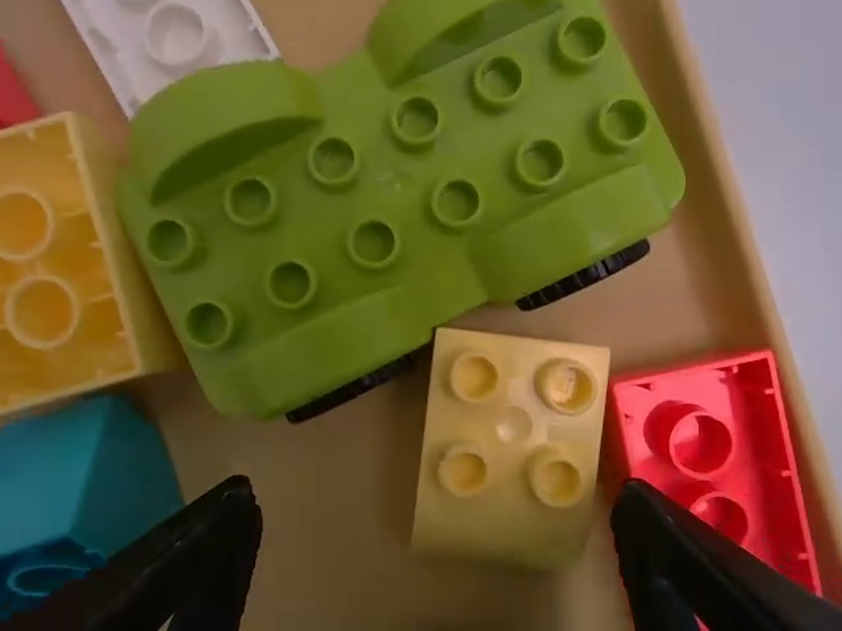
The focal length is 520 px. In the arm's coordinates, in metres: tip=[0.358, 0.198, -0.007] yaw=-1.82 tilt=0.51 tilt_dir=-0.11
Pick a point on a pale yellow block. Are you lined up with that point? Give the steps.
Pale yellow block: at (516, 404)
Spot straight below the gripper: (434, 506)
Offset right in the picture ≈ 0.015 m
Offset up in the picture ≈ 0.019 m
Picture right, in the arm's axes = (cos(yaw), sin(yaw)) = (cos(-1.82), sin(-1.82)) = (-0.247, -0.969)
Picture up, in the arm's axes = (-sin(yaw), cos(yaw)) = (0.969, -0.247)
Move = offset right · picture right + offset up · picture up = 0.015 · (-0.247, -0.969) + 0.019 · (0.969, -0.247) = (0.015, -0.019) m
New position = tip + move = (0.358, 0.198) + (0.015, -0.019) = (0.373, 0.179) m
Distance to move = √(0.015² + (-0.019)²) = 0.024 m
Lined up (within 0.02 m)? 0.024 ≥ 0.02, so no
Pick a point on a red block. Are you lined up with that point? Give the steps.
Red block: at (703, 430)
Spot straight below the gripper: (434, 506)
Offset right in the picture ≈ 0.053 m
Offset up in the picture ≈ 0.012 m
Picture right, in the arm's axes = (cos(yaw), sin(yaw)) = (cos(-1.82), sin(-1.82)) = (-0.247, -0.969)
Picture up, in the arm's axes = (-sin(yaw), cos(yaw)) = (0.969, -0.247)
Move = offset right · picture right + offset up · picture up = 0.053 · (-0.247, -0.969) + 0.012 · (0.969, -0.247) = (-0.001, -0.054) m
New position = tip + move = (0.358, 0.198) + (-0.001, -0.054) = (0.357, 0.144) m
Distance to move = √((-0.001)² + (-0.054)²) = 0.054 m
Lined up (within 0.02 m)? 0.054 ≥ 0.02, so no
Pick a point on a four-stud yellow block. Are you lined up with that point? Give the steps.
Four-stud yellow block: at (83, 327)
Spot straight below the gripper: (434, 506)
Offset right in the picture ≈ -0.062 m
Offset up in the picture ≈ 0.033 m
Picture right, in the arm's axes = (cos(yaw), sin(yaw)) = (cos(-1.82), sin(-1.82)) = (-0.247, -0.969)
Picture up, in the arm's axes = (-sin(yaw), cos(yaw)) = (0.969, -0.247)
Move = offset right · picture right + offset up · picture up = -0.062 · (-0.247, -0.969) + 0.033 · (0.969, -0.247) = (0.047, 0.052) m
New position = tip + move = (0.358, 0.198) + (0.047, 0.052) = (0.405, 0.250) m
Distance to move = √(0.047² + 0.052²) = 0.070 m
Lined up (within 0.02 m)? 0.070 ≥ 0.02, so no
